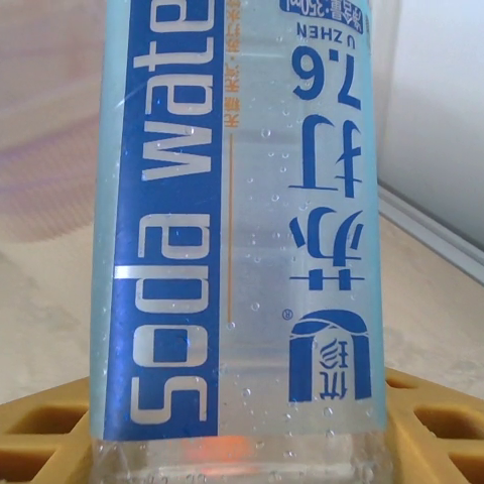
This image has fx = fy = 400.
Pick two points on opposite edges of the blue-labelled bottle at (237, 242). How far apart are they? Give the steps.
Actual size ≈ 4.5 cm
Edges: (95, 242), (378, 242)
Apparent size = 378 − 95 = 283 px
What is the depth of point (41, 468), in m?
0.058
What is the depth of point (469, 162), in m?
0.504
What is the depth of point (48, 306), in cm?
51.0
